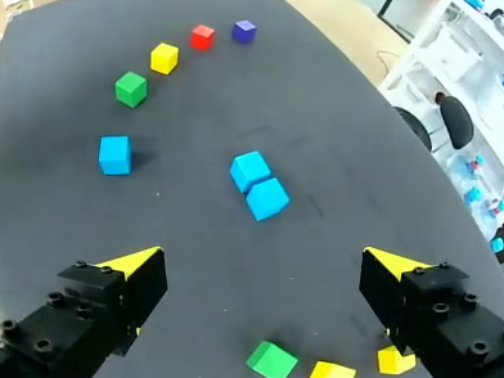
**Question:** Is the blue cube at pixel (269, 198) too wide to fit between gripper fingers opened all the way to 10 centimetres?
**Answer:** no

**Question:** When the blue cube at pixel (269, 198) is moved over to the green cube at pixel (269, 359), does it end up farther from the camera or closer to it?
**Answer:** closer

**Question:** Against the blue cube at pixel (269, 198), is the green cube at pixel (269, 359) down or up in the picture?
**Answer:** down

